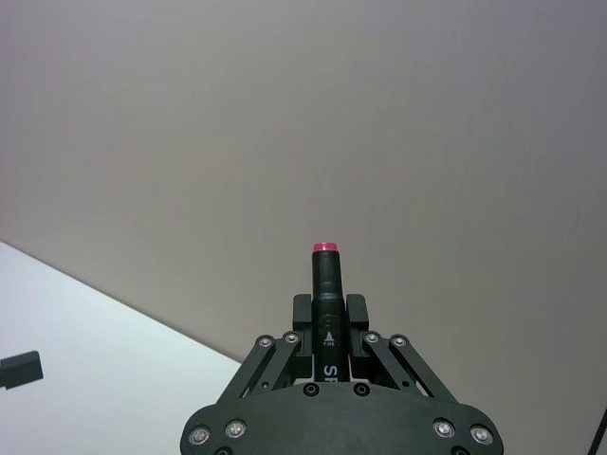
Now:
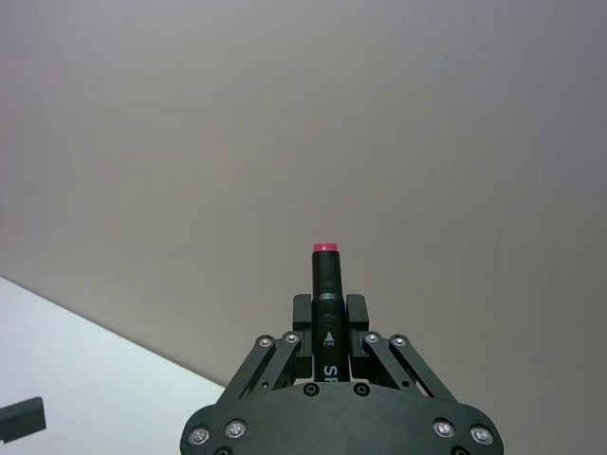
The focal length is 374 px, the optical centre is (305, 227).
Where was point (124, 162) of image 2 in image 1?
[118, 132]
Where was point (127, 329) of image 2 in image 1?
[122, 293]
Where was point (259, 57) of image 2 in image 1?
[246, 31]
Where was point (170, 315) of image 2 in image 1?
[162, 281]
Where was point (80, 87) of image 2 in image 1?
[73, 56]
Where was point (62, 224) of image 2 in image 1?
[59, 191]
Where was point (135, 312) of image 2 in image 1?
[129, 277]
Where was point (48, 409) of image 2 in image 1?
[48, 363]
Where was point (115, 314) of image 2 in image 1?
[111, 279]
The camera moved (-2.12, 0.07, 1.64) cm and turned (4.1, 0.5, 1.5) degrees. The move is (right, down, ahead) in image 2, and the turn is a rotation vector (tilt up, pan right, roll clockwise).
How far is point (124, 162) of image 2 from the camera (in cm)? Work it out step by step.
Match in image 1: (118, 132)
Lens distortion: small
Without the rotation = (118, 132) rotated by (-4.1, -0.5, -1.5) degrees = (115, 165)
Shift in x = 115 - 124 = -9 px, too small to triangulate
Depth by eye ≈ 47.3 cm
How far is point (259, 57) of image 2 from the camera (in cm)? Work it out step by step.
Match in image 1: (246, 31)
Lens distortion: small
Without the rotation = (246, 31) rotated by (-4.1, -0.5, -1.5) degrees = (240, 65)
Shift in x = 240 - 259 = -19 px
Pixels from centre = 240 - 305 = -65 px
Depth = (focal length * move right - pixels from centre * move ahead) / shift = (374 * (-2.12) - (-65) * 1.64) / (-19) = (-792.88 - (-106.6)) / (-19) = -686.28 / (-19) = 36.1 cm
